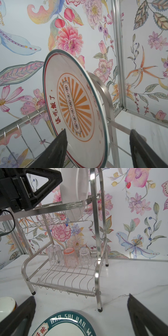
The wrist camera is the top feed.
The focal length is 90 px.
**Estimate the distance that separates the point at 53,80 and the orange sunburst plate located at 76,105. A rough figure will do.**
About 8 centimetres

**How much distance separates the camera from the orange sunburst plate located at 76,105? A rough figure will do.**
About 18 centimetres

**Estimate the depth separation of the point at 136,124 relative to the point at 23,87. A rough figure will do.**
About 18 centimetres

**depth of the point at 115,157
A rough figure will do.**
About 22 centimetres

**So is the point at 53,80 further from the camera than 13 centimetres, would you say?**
Yes

